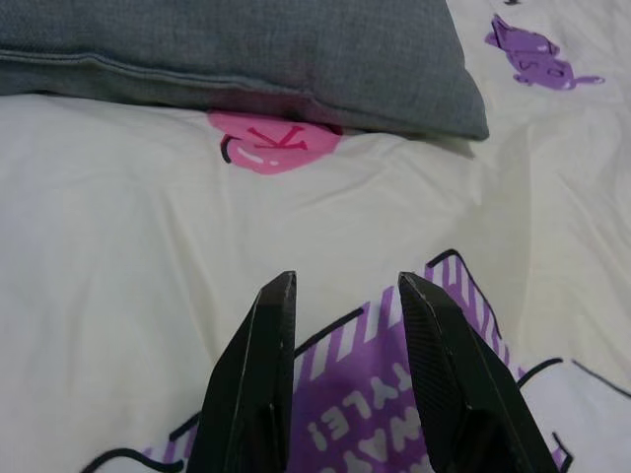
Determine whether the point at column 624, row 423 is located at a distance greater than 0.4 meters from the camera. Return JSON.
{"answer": false}
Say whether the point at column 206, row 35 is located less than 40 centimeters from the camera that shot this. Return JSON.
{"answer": true}
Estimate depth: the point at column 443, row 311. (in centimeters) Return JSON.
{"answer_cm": 8.7}
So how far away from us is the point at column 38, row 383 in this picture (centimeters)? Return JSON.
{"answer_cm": 13.1}
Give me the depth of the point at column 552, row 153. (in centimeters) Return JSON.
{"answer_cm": 26.9}
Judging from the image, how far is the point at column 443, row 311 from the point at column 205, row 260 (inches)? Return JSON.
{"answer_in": 4.2}
